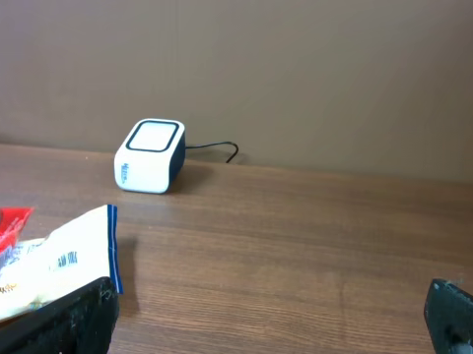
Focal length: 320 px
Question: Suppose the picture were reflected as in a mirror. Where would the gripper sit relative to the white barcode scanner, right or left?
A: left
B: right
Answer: A: left

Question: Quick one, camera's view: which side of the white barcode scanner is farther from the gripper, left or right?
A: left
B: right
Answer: A: left

